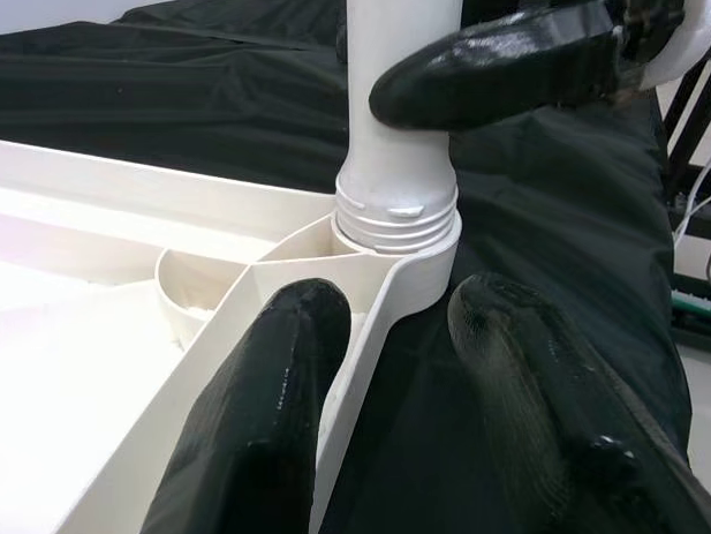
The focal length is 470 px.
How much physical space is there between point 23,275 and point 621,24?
10.89 inches

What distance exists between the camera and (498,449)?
0.247 ft

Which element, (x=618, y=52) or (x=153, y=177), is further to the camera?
(x=153, y=177)

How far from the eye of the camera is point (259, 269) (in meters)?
0.19

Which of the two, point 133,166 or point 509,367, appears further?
point 133,166

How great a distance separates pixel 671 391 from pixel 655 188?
0.515 ft

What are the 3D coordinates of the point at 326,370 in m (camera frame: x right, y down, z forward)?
(-0.005, 0.019, 0.084)

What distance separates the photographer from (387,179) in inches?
6.72

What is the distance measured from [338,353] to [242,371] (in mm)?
31

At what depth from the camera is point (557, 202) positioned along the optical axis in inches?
11.02

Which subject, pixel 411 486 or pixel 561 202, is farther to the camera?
pixel 561 202

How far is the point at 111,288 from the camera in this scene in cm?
22.5

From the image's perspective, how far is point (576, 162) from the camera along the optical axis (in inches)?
11.85

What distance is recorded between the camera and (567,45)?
12.6cm

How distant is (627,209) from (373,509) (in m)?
0.23

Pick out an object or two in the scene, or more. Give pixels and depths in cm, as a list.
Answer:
- threaded collar (394, 215): 17.6 cm

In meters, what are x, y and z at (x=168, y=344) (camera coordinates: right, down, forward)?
(-0.078, 0.032, 0.197)

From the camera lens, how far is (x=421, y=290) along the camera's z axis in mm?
196
